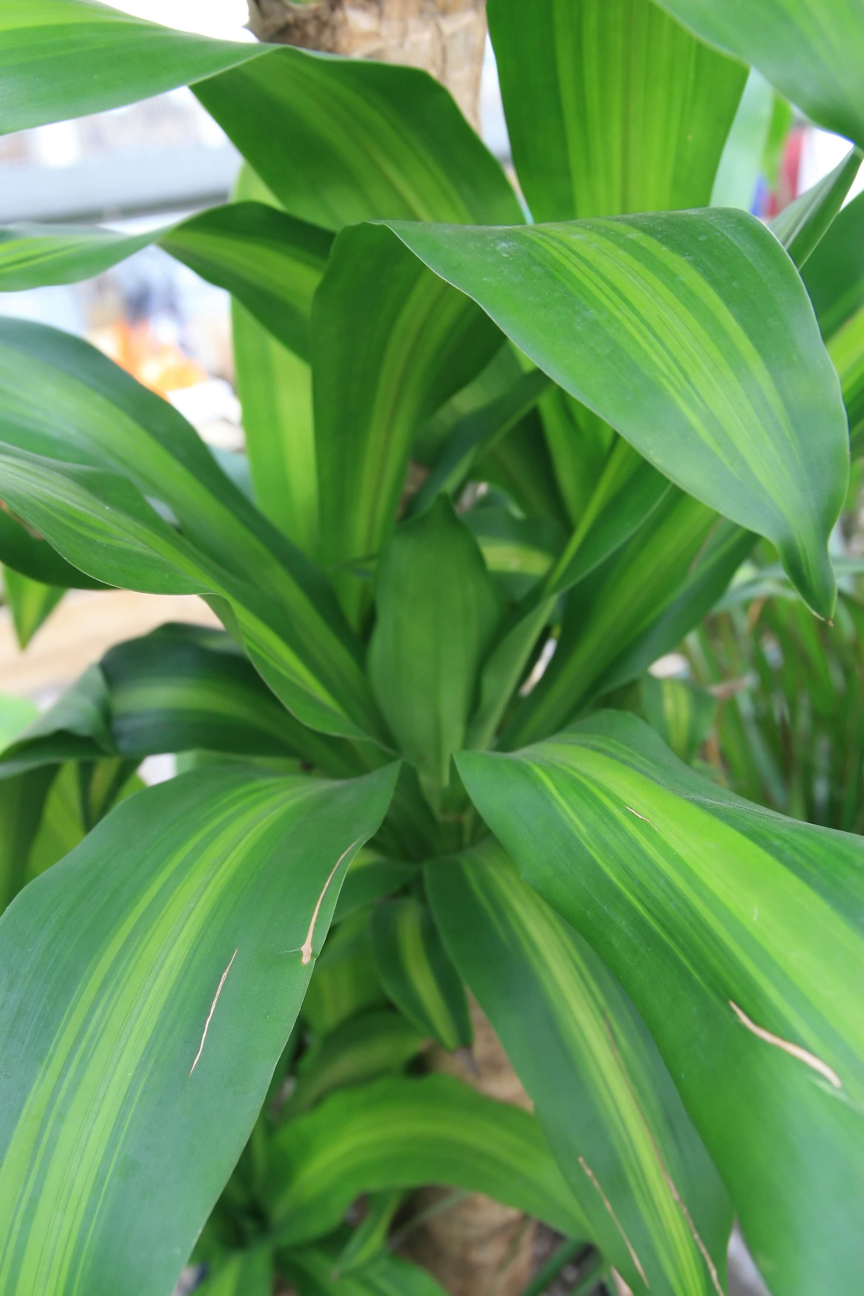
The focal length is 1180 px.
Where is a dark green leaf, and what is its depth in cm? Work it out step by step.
Pixel: (412, 1154)
Endpoints: (272, 1156), (549, 1154)
Size in pixels = √((549 − 272)² + (1156 − 1154)²) = 277 px
Physical size ≈ 16.2 cm
Distance = focal length × physical size ÷ size in pixels = 1180 × 16.2 ÷ 277 = 69.0 cm
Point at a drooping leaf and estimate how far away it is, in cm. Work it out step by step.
Pixel: (679, 358)
Endpoints: (395, 222), (842, 490)
Size in pixels = √((842 − 395)² + (490 − 222)²) = 521 px
Physical size ≈ 17.6 cm
Distance = focal length × physical size ÷ size in pixels = 1180 × 17.6 ÷ 521 = 39.9 cm
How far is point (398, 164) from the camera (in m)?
0.58
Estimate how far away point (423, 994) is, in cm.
63.0
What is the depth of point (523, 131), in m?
0.57
